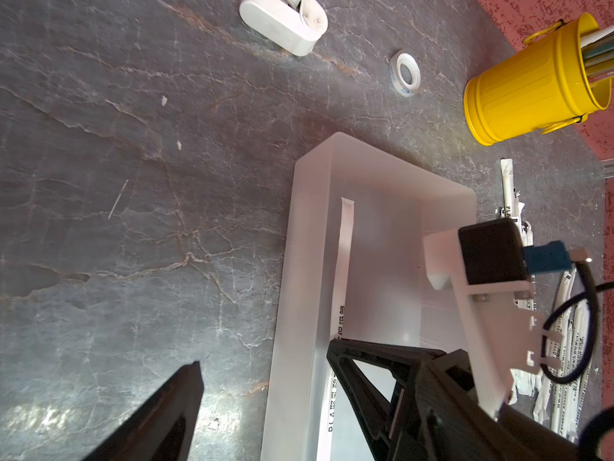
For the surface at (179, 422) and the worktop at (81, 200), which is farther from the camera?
The more distant is the worktop at (81, 200).
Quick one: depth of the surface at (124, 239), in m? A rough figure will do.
Depth: 0.16m.
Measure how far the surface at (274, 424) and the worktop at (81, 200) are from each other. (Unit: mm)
approx 189mm
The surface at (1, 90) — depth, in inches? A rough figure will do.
I'd estimate 6in.
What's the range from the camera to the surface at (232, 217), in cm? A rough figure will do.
About 20cm from the camera.
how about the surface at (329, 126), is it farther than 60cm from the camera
no
